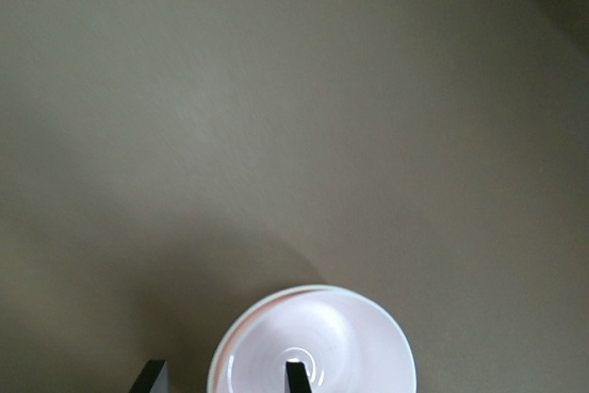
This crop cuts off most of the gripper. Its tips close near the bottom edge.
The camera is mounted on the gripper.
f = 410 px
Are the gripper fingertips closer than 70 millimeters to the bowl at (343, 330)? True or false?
false
